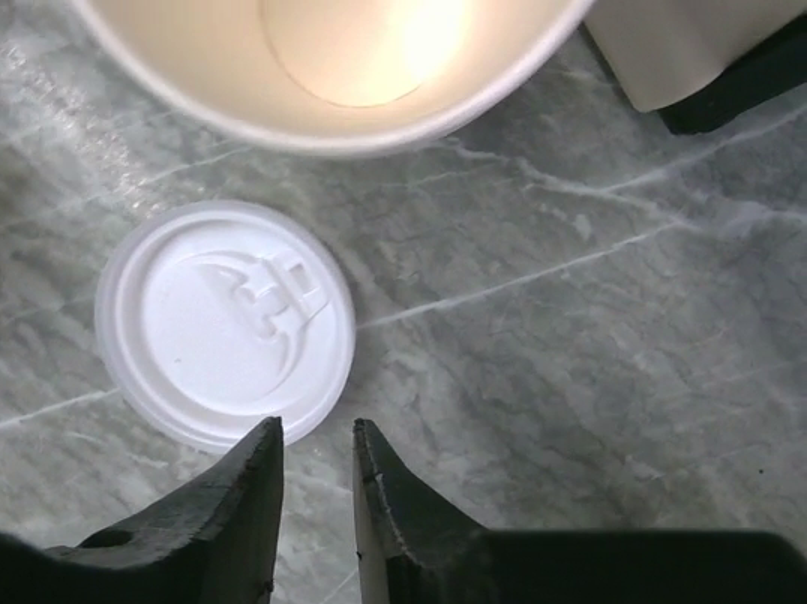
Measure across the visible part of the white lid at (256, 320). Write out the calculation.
Physical size ~ 9.7 cm
Edges: (99, 342), (351, 308)
Apparent size = sqrt((351 - 99)**2 + (342 - 308)**2) = 254 px
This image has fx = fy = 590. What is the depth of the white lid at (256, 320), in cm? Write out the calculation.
Distance = focal length * physical size / apparent size = 590 * 9.7 / 254 = 22.5 cm
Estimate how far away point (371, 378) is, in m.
0.237
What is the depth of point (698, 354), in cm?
22.4
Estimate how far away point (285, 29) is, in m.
0.189
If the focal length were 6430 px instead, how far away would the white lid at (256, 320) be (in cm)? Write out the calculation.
Distance = focal length * physical size / apparent size = 6430 * 9.7 / 254 = 245.6 cm
